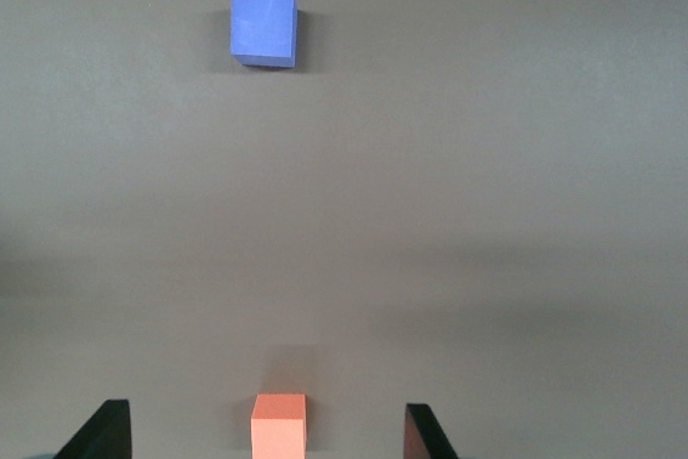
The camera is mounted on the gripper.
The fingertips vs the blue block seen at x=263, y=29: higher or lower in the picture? lower
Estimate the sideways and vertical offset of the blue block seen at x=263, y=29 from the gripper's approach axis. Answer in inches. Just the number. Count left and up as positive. [+0.9, +9.0]
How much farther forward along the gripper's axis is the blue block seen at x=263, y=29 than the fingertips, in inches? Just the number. 12.4
